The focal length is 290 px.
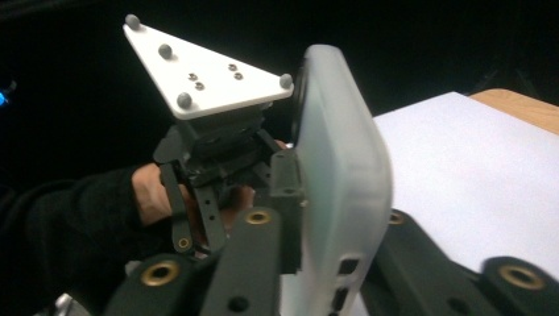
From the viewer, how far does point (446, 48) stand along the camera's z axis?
126.2 cm

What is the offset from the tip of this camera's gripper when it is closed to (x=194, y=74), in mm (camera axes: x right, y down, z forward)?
(-52, -49, 33)

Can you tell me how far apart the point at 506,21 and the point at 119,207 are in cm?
151.6

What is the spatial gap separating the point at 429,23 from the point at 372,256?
4.498 feet

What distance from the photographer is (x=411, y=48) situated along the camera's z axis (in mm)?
1191

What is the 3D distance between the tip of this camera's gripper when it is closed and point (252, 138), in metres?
0.092

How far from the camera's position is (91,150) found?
77.5cm

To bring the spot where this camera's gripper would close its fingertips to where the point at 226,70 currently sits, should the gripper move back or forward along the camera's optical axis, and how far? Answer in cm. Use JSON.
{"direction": "forward", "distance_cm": 3.9}

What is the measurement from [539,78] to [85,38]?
161.8 cm

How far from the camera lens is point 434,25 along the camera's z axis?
1178 millimetres

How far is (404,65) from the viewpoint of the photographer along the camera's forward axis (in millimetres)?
1219

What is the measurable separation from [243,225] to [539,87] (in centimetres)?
160.7

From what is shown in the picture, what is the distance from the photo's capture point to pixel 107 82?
0.720 m

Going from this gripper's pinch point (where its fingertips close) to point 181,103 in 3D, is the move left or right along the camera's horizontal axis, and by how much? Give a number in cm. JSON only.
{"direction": "left", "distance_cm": 5.3}

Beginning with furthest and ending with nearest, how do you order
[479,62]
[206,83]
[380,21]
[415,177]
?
[479,62] → [380,21] → [415,177] → [206,83]

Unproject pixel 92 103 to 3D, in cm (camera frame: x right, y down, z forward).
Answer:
(-47.3, -13.7, 72.5)

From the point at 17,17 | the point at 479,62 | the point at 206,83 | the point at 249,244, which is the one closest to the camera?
the point at 249,244

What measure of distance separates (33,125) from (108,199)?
0.638m

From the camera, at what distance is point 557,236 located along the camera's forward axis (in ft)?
0.888

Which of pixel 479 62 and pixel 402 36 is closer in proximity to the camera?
pixel 402 36

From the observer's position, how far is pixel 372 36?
108.9cm

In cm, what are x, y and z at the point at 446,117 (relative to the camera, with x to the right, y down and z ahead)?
(27.8, -6.5, 47.3)

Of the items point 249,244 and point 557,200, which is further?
point 557,200

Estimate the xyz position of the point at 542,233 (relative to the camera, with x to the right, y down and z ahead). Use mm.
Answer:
(256, 74, 276)

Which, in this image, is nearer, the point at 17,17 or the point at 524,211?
the point at 524,211

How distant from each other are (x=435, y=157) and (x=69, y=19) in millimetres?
781

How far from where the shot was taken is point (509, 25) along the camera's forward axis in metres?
1.154
